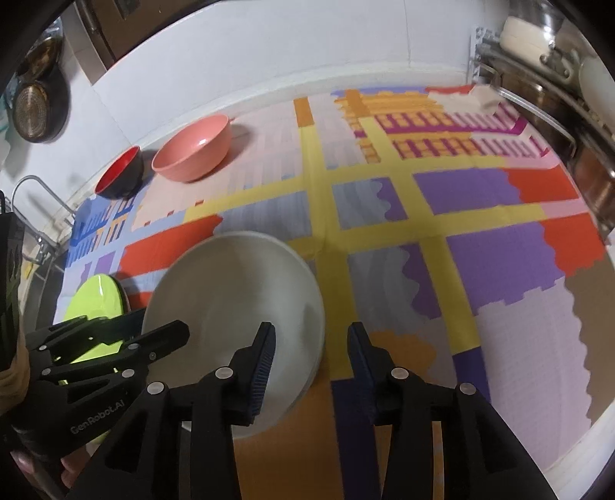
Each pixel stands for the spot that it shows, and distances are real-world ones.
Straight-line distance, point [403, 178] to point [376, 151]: 5.3 centimetres.
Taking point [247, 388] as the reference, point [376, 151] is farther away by 17.1 centimetres.
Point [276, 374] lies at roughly 14.2 centimetres from the camera.
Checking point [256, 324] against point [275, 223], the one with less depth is point [256, 324].
